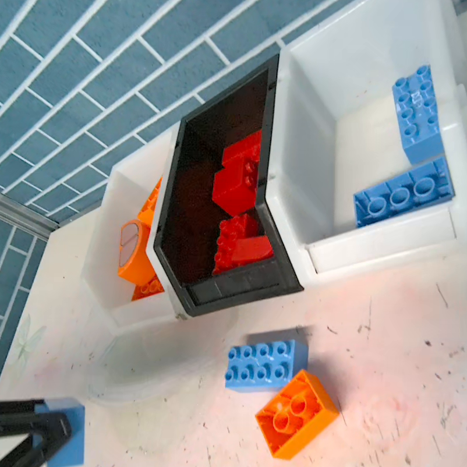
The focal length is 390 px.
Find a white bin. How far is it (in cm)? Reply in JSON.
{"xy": [337, 152], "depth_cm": 35.1}
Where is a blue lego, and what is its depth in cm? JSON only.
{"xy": [263, 365], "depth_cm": 29.2}
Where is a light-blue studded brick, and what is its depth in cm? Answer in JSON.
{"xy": [414, 96], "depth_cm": 29.5}
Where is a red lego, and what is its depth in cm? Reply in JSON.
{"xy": [236, 181], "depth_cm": 37.9}
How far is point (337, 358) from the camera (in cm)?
28.3
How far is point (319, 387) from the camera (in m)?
0.27
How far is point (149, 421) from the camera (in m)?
0.39
